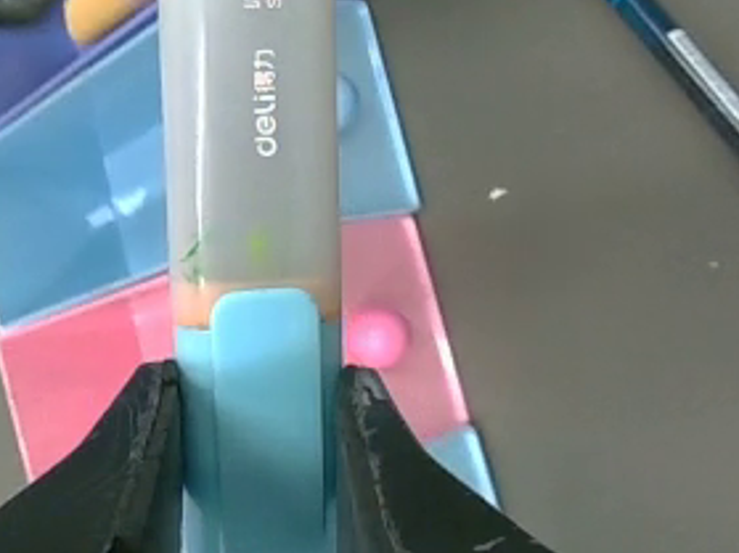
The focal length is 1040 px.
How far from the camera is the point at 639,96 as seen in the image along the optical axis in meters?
0.292

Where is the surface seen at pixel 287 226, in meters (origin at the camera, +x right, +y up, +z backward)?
(-0.011, 0.007, -0.135)

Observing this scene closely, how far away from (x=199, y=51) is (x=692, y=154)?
7.39 inches

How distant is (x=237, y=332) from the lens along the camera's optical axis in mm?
134

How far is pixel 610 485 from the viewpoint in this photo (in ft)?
1.036

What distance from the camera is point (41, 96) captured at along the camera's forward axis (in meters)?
0.361

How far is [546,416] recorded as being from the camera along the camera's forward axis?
12.84 inches

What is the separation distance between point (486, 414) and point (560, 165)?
8.5cm

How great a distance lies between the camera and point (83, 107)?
0.374m

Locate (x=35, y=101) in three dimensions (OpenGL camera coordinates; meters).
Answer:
(-0.120, 0.063, -0.362)

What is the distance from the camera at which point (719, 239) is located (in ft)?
0.929

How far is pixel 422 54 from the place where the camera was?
336 millimetres

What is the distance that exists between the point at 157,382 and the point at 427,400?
0.206 metres

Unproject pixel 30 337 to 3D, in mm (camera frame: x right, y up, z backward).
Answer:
(-138, -25, -408)

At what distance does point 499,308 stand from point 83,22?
0.716 ft

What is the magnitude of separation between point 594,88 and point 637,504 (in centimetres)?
12.1

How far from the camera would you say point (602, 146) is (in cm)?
30.1
